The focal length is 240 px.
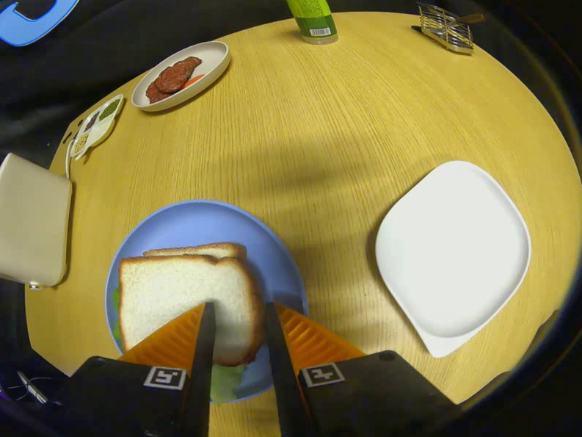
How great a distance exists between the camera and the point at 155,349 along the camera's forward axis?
0.081 m

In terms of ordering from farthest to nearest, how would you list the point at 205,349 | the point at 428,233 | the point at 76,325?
the point at 76,325 → the point at 428,233 → the point at 205,349

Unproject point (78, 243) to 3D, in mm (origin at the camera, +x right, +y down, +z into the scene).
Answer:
(-324, 49, 263)

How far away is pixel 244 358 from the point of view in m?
0.133

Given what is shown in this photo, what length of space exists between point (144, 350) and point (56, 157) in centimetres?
73.3

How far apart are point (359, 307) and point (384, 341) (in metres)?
0.043

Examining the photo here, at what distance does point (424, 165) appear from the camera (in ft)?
0.645

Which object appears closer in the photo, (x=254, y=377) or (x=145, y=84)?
(x=254, y=377)

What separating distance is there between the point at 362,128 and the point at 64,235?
0.443 metres

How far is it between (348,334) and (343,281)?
0.051 metres

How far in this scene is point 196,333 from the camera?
0.104 m

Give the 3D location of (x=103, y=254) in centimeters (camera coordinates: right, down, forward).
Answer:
(-24.4, 5.8, 24.4)

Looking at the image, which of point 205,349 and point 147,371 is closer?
point 147,371

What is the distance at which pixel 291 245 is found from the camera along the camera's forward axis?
0.670ft

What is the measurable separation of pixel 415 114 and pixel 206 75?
27.7cm

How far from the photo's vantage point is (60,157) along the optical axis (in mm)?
402

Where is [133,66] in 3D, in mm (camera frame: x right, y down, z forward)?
(-391, -475, 412)

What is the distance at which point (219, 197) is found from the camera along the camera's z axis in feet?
0.768

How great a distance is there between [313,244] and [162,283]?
126mm

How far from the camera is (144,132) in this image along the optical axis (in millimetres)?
306

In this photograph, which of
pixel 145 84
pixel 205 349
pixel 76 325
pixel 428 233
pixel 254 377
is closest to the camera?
pixel 205 349

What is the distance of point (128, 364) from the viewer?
0.058 metres

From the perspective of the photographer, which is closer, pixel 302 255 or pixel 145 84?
pixel 302 255
